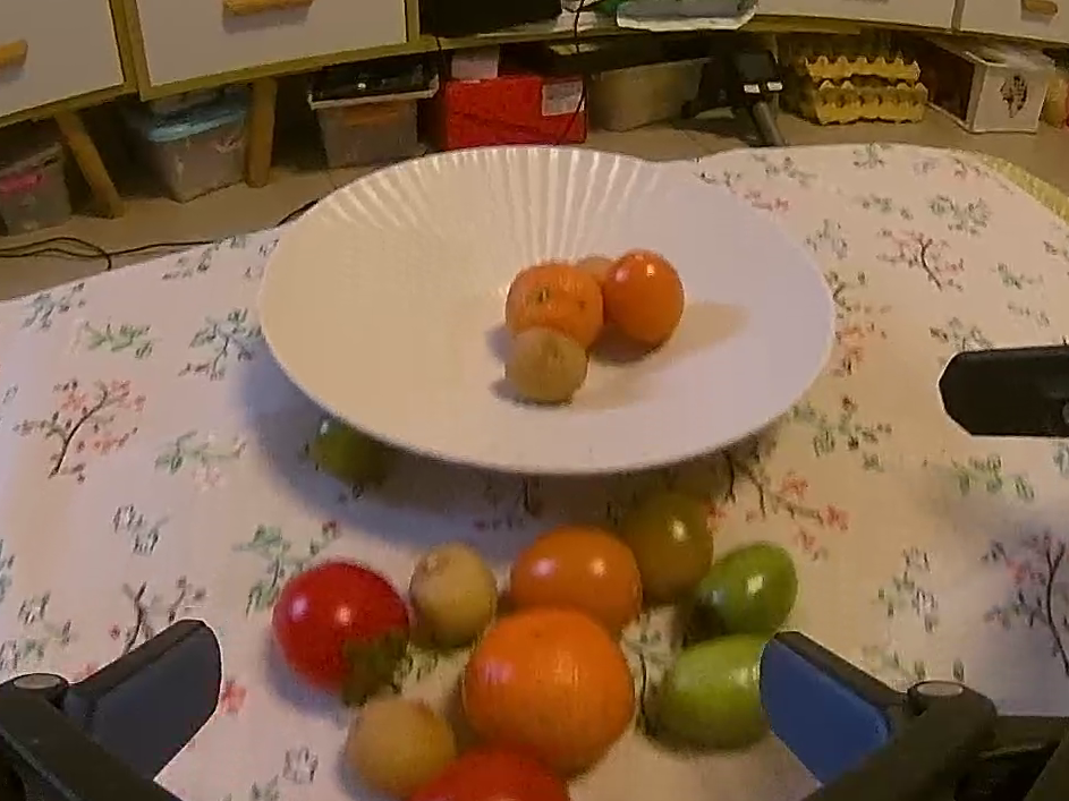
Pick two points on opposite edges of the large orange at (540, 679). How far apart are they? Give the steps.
True span ≈ 4.2 cm
Opposite edges: (473, 649), (633, 721)
Apparent span = √((633 − 473)² + (721 − 649)²) = 175 px
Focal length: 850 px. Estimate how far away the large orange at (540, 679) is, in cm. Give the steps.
Distance = focal length × true span ÷ apparent span = 850 × 4.2 ÷ 175 = 20.4 cm
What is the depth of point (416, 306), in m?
0.327
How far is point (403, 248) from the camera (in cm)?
33.9
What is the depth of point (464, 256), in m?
0.349
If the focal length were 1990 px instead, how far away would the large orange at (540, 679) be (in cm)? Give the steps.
Distance = focal length × true span ÷ apparent span = 1990 × 4.2 ÷ 175 = 47.8 cm
